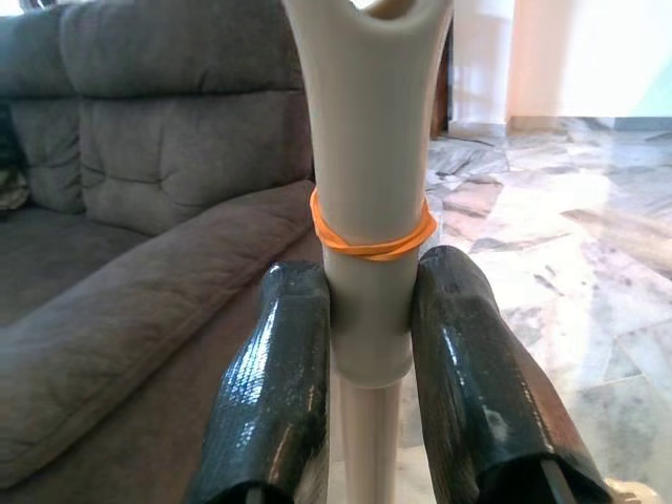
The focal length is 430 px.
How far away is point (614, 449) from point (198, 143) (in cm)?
106.0

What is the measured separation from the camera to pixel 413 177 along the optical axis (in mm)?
74

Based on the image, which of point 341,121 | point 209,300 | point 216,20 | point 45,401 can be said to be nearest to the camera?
point 341,121

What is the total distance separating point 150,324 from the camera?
1.859 ft

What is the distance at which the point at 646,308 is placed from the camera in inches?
47.30

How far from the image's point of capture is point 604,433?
0.91 meters

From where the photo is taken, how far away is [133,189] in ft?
3.32

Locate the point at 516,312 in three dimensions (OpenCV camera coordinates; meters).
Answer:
(0.526, 0.177, 1.262)

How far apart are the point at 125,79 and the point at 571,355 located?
1266 millimetres

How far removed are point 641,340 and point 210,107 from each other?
1.19m

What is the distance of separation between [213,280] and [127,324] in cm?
14.1

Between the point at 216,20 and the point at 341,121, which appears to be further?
the point at 216,20

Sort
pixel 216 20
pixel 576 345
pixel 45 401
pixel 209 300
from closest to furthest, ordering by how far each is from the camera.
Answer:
pixel 45 401 < pixel 209 300 < pixel 216 20 < pixel 576 345

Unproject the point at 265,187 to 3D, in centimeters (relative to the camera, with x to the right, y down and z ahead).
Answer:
(-14.6, -13.1, 86.0)

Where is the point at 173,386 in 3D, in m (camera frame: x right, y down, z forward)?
(-0.230, 0.189, 0.600)

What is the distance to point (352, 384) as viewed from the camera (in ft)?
0.35

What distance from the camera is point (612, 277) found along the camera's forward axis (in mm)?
1331

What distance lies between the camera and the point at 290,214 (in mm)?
822

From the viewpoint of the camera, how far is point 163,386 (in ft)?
1.92

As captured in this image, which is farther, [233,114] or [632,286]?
[632,286]

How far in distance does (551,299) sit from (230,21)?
1.13m

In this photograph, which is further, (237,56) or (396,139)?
(237,56)

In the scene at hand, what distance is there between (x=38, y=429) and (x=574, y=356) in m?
1.13
